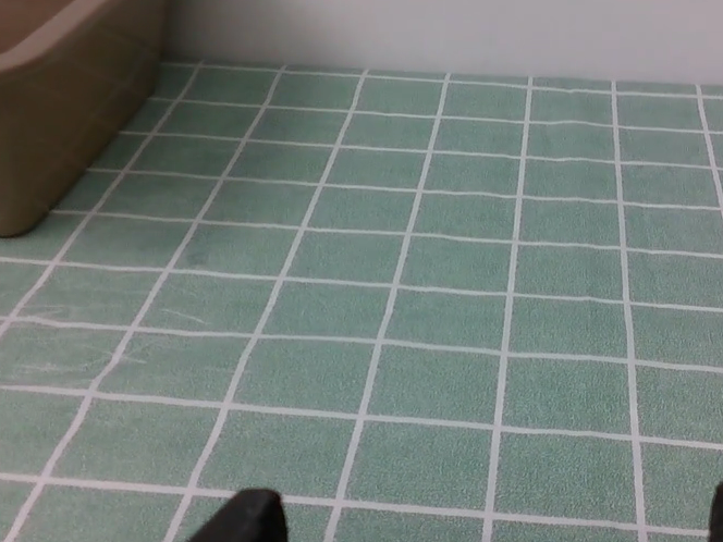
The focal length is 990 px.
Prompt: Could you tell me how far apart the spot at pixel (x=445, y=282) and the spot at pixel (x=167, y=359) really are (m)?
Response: 0.115 metres

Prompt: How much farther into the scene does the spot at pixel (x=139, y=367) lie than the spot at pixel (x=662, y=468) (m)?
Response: 0.058 metres

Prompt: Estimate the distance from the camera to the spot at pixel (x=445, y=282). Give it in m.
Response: 0.408 metres

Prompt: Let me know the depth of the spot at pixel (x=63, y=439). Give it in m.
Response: 0.345 metres

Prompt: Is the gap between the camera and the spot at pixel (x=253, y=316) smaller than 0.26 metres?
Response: No

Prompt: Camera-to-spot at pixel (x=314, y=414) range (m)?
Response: 0.348 metres

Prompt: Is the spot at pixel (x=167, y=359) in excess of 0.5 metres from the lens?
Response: No

